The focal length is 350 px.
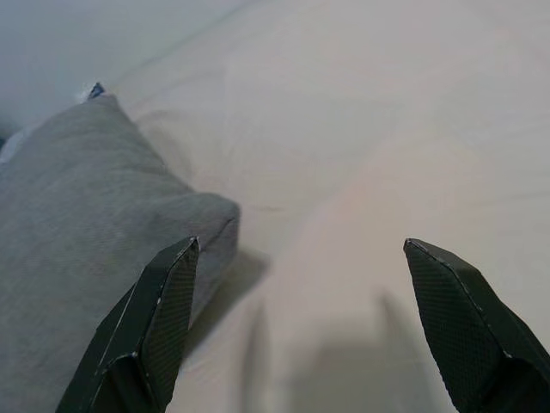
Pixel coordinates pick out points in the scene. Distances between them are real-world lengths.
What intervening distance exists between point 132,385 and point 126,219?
10.7cm

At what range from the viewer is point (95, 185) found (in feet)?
0.623

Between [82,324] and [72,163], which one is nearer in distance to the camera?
[82,324]

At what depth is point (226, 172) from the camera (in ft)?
1.060

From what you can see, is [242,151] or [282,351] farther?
[242,151]

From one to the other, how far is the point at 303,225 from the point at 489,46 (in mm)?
214

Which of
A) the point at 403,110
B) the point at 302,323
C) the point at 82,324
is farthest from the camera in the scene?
the point at 403,110

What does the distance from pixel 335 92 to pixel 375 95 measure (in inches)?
1.68

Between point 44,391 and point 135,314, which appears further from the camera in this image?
point 44,391

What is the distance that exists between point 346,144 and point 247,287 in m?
0.135

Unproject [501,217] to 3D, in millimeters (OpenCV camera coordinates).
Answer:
(122, 7, 187)

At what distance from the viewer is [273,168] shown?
0.296m

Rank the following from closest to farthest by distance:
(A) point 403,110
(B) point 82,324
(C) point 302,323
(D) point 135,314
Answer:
(D) point 135,314
(B) point 82,324
(C) point 302,323
(A) point 403,110

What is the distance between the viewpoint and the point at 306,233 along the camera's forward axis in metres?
0.234

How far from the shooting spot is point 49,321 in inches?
5.86

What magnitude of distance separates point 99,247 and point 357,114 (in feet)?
0.726

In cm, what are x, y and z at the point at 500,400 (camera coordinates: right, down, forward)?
(4.4, 3.8, 6.9)

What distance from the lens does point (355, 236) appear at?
0.709 ft

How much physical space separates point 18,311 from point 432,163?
23.9cm

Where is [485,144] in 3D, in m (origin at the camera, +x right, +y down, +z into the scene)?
(0.134, -0.038, 0.221)

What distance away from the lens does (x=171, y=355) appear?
0.266ft

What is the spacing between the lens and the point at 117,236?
16.0cm

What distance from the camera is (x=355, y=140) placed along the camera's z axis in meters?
0.274
